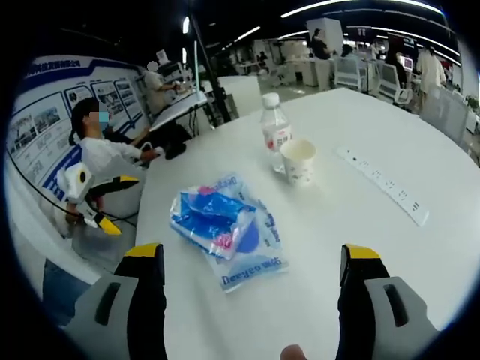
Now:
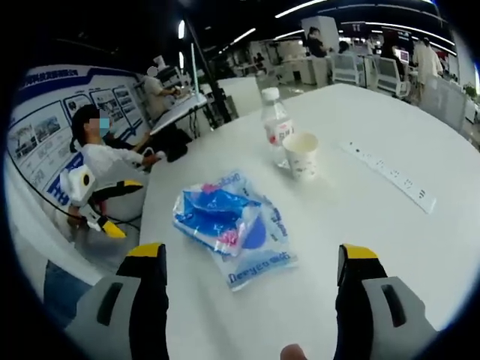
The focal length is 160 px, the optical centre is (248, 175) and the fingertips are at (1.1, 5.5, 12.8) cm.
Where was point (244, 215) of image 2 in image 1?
[239, 220]
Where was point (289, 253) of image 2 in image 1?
[280, 258]
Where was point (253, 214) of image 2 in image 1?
[248, 219]
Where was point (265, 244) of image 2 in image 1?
[257, 249]
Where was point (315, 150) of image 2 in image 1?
[312, 158]
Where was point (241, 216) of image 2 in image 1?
[235, 221]
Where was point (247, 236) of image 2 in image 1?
[240, 241]
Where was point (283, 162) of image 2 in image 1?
[280, 167]
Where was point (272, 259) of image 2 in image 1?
[264, 263]
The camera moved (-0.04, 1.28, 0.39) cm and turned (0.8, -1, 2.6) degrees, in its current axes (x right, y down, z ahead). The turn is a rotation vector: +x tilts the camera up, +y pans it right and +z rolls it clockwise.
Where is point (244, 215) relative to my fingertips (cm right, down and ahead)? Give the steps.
Same point in image 1: (239, 220)
Lens distortion: small
With the camera's turn undone = (239, 220) rotated by (-0.8, 1, -2.6) degrees = (244, 223)
Shift in y = 223 − 215 = 8 px, too small to triangulate
Depth ≈ 21.4 cm
Right of the camera ≈ -0.5 cm
Down from the camera ≈ 5.5 cm
From the fingertips = (right, down, depth) − fingertips = (-0.5, 5.5, 21.4) − (1.1, 5.5, 12.8) = (-1.6, 0.0, 8.6) cm
Is that point where the fingertips would close? no
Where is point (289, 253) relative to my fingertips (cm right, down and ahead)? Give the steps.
Same point in image 1: (280, 258)
Lens distortion: too large to triangulate
Depth ≈ 20.4 cm
Right of the camera ≈ 5.8 cm
Down from the camera ≈ 11.1 cm
From the fingertips = (right, down, depth) − fingertips = (5.8, 11.1, 20.4) − (1.1, 5.5, 12.8) = (4.7, 5.6, 7.6) cm
Is that point where the fingertips would close? no
